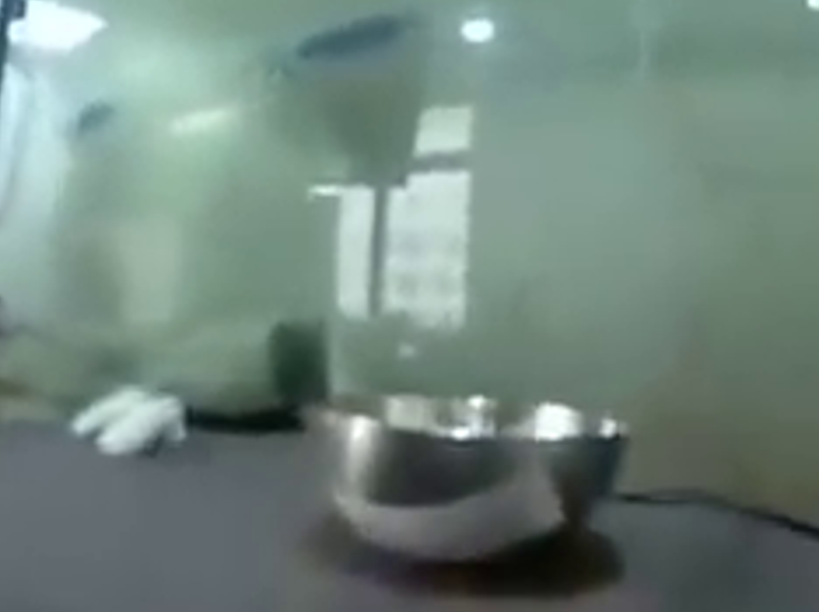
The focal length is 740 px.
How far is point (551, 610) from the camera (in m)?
0.364
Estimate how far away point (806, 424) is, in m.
0.593
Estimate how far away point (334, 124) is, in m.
0.949
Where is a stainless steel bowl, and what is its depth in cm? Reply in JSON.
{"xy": [435, 477], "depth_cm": 36.7}
